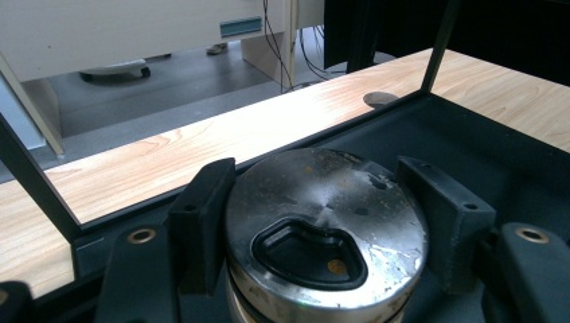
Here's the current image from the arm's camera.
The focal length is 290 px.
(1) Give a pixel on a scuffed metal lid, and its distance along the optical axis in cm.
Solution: (326, 222), 7 cm
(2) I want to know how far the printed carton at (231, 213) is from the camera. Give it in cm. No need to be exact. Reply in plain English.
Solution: No printed carton in view, so I can't say.
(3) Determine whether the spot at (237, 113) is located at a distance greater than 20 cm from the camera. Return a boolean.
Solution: true
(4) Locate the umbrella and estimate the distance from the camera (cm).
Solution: I don't see any umbrella in this image.
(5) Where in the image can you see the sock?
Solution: I can't see the sock here.
